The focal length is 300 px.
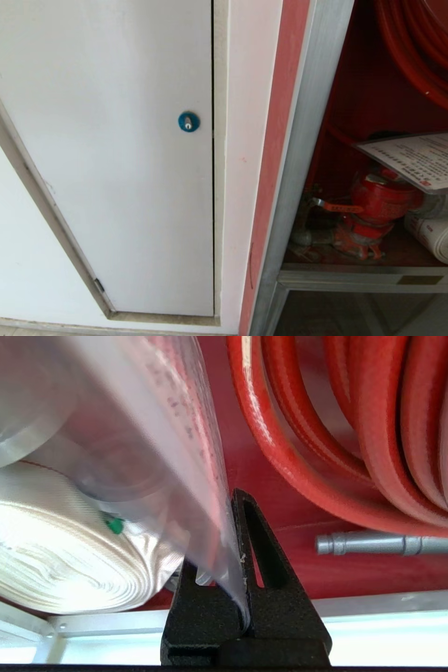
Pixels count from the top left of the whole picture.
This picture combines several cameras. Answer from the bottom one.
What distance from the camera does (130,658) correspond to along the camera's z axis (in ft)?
1.33

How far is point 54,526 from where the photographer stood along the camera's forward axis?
26.9 centimetres

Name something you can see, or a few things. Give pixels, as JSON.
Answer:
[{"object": "card", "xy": [181, 453]}]

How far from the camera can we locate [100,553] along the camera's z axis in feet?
1.03

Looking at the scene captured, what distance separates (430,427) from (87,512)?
0.27 meters

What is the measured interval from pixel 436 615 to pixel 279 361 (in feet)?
1.09

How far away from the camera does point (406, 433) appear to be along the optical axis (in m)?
0.17

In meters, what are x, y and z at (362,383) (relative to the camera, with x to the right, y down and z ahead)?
(0.070, -0.061, 0.159)

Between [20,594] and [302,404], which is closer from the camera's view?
[302,404]

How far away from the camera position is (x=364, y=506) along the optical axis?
25.8 centimetres

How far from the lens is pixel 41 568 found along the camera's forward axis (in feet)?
1.10

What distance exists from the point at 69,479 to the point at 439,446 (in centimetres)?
28.5

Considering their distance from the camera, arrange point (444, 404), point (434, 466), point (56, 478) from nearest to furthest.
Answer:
point (444, 404)
point (434, 466)
point (56, 478)

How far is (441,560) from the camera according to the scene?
0.43 m

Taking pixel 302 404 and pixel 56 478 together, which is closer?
pixel 302 404

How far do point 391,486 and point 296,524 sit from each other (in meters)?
0.31

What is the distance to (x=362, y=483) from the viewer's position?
0.860 feet

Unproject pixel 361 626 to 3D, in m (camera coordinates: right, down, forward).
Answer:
(0.161, 0.144, 0.365)
